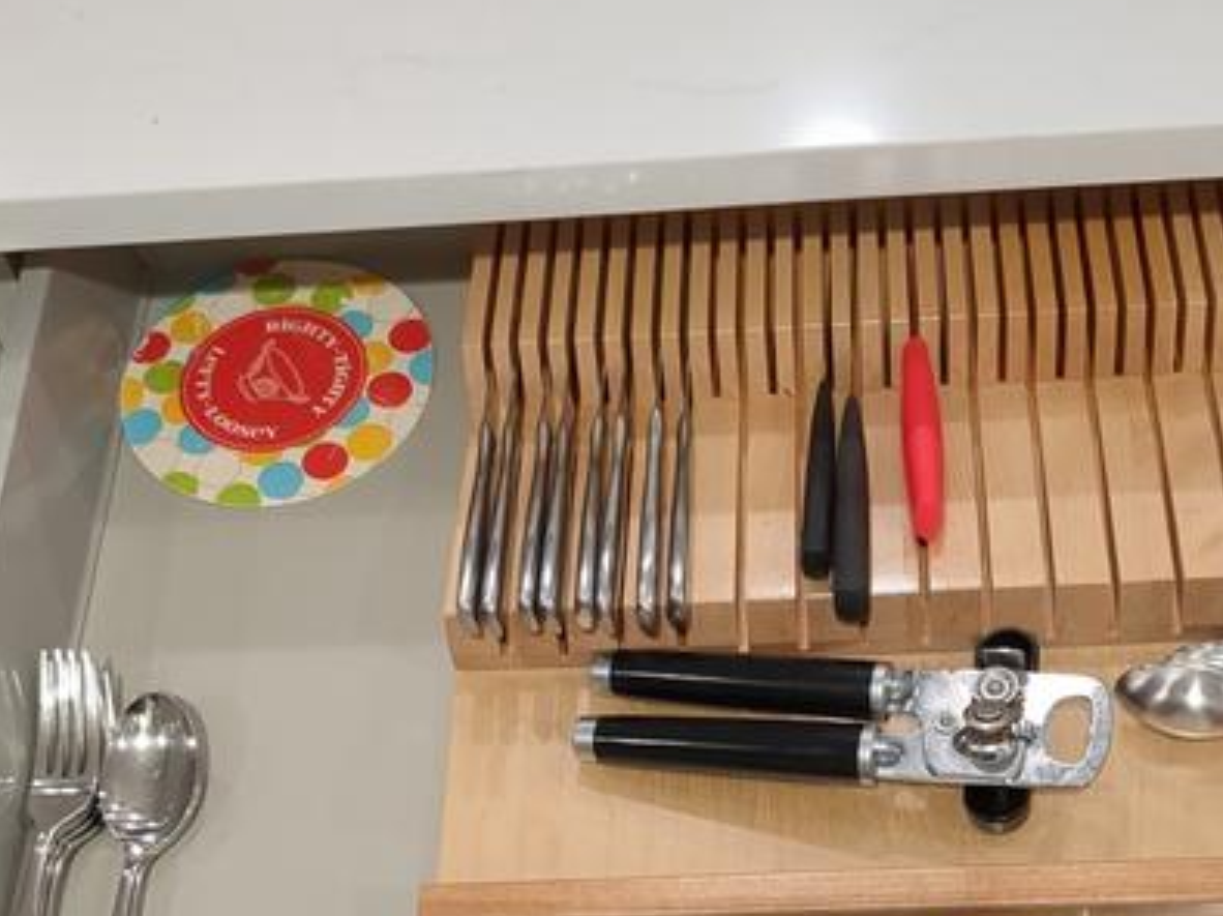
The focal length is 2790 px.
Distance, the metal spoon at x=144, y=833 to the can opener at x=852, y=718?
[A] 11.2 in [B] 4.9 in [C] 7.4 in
A
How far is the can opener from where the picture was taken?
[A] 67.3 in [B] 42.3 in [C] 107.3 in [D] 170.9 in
B
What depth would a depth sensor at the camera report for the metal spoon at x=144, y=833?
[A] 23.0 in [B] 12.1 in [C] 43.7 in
C
